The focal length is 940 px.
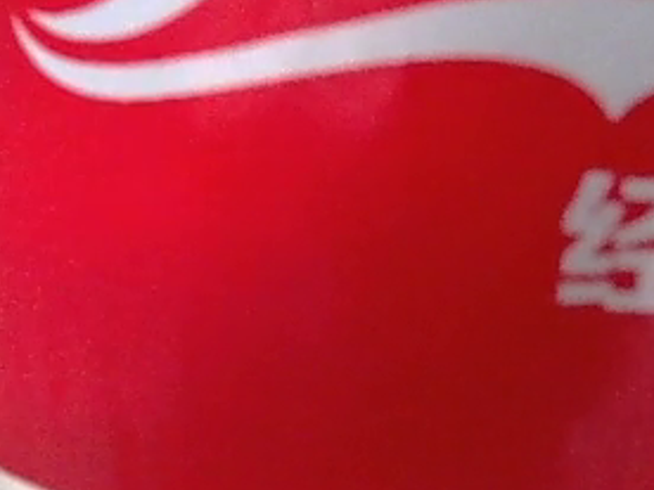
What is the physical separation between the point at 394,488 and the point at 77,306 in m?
0.02

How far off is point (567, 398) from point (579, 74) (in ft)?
0.06

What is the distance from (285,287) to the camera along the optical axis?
0.05 m

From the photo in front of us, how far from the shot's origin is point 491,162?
5.2 cm

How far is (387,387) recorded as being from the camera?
53 millimetres

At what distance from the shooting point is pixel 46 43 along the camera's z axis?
0.06 m

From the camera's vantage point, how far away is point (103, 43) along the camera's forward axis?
0.180ft

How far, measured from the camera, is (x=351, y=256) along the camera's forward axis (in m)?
0.05

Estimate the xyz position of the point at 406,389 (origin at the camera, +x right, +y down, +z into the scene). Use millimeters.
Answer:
(5, 8, 53)

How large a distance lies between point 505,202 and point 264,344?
16 mm

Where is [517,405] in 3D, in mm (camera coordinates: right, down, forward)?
(11, 9, 54)

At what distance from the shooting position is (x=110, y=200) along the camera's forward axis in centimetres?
5.6

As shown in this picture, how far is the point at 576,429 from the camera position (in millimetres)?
54

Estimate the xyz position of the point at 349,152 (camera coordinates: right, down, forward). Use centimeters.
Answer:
(0.1, -0.5, 5.2)

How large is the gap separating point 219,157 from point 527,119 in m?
0.02

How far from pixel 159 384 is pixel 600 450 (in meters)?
0.03

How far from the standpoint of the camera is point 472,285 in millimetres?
53
